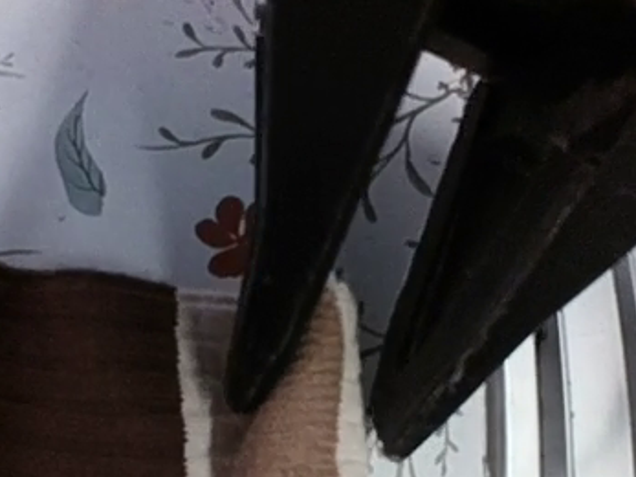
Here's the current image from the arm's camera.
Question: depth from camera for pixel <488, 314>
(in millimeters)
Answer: 87 mm

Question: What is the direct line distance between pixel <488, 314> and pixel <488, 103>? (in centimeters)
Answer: 3.4 cm

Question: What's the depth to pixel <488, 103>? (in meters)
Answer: 0.097 m

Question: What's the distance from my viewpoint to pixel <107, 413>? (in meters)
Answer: 0.098 m

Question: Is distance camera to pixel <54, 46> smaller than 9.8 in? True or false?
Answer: True

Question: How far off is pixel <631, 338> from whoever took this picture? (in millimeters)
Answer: 148 mm

